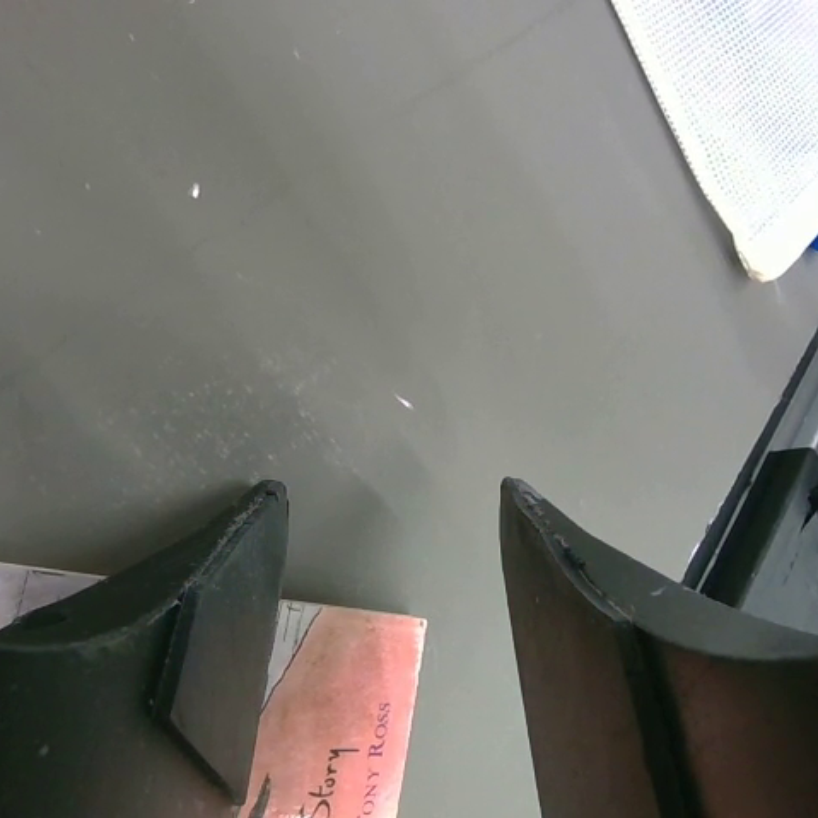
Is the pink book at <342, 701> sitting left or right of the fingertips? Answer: left
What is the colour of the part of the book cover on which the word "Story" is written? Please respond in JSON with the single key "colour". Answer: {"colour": "pink"}
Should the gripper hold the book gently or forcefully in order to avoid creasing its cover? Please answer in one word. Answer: Gently
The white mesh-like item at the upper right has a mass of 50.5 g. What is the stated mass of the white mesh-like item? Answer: The stated mass of the white mesh-like item is 50.5 g.
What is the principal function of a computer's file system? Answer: A file system organises how data is stored on and retrieved from a storage device.
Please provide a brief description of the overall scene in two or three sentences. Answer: Two dark gripper fingers extend over a grey surface marked with small pale specks and scuffs. A pinkish book bearing the words "Story" and "Ross" lies partly behind the left finger. A white, mesh-like item is visible at the upper right, and a dark object with a straight edge is partly visible at the right.
